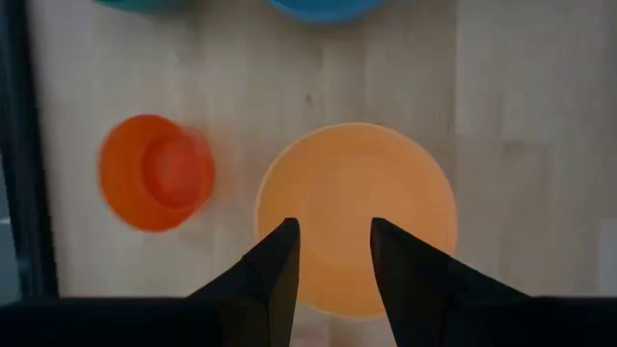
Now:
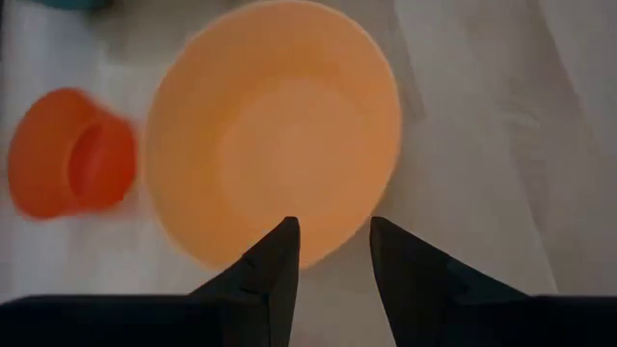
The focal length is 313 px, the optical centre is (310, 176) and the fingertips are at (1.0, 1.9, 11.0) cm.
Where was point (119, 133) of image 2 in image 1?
[197, 146]
